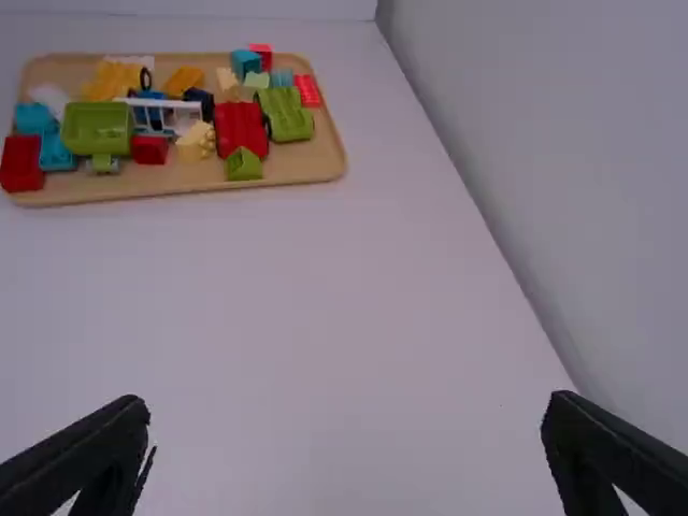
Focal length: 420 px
* **camera depth of the red block located at x=19, y=172:** 0.430 m
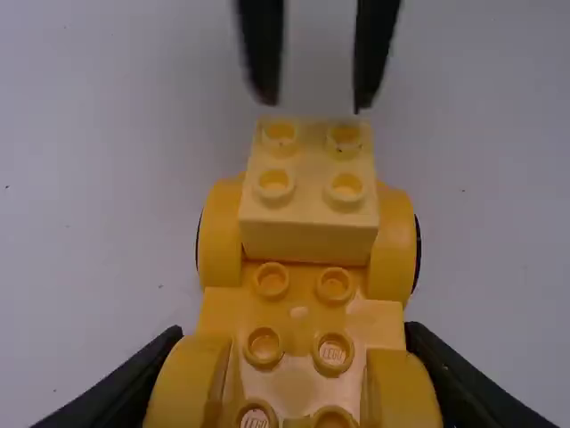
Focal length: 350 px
* **camera depth of the block located at x=309, y=201:** 0.082 m
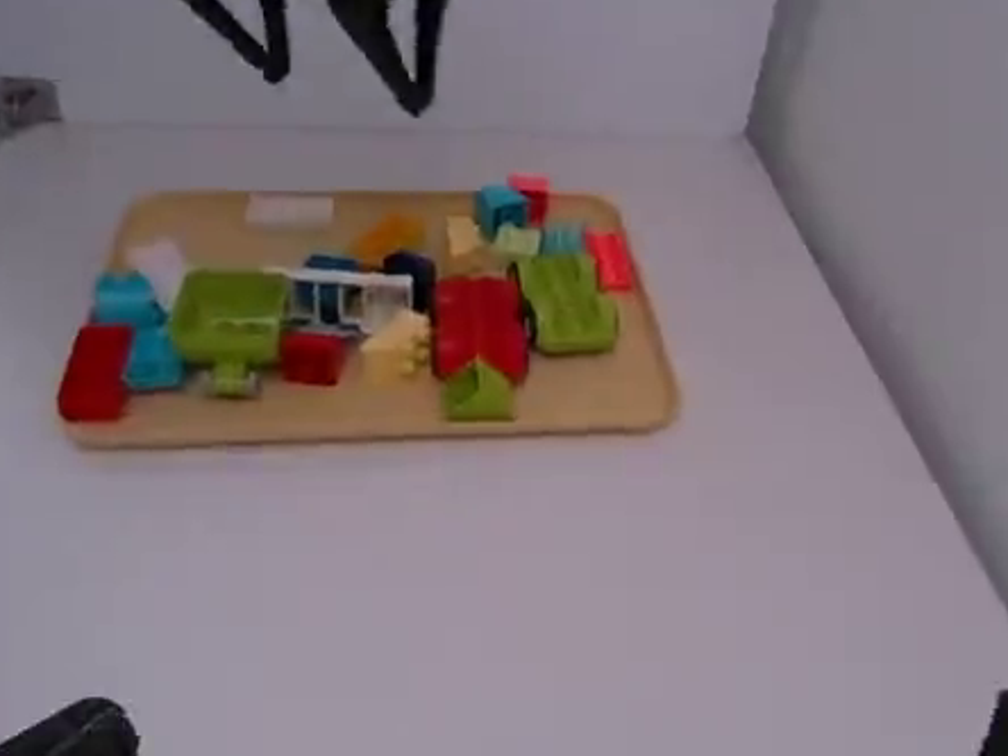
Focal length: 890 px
* **camera depth of the green block located at x=475, y=396:** 0.540 m
